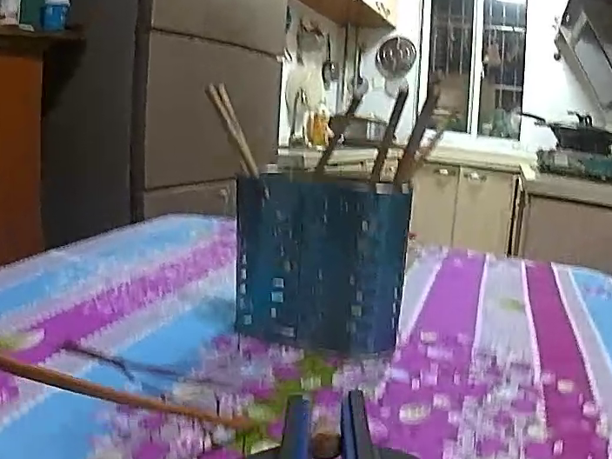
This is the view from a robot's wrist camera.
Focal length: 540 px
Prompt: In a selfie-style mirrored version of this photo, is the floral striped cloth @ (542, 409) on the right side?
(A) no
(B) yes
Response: A

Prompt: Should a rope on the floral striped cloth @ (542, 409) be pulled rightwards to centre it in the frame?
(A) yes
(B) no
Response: B

